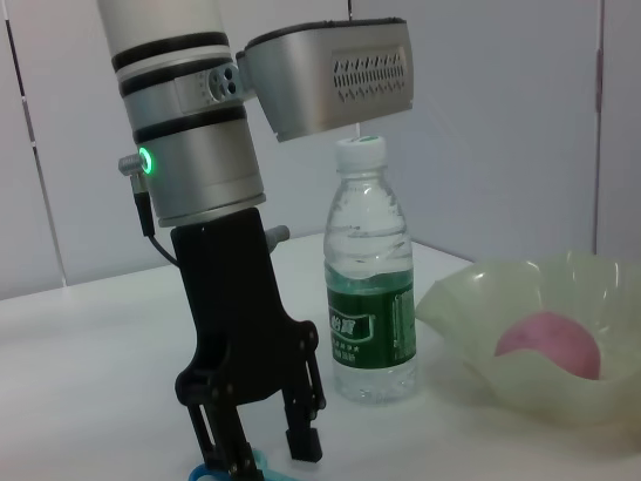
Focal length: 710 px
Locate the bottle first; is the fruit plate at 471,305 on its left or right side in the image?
right

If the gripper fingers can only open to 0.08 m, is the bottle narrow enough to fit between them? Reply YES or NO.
YES

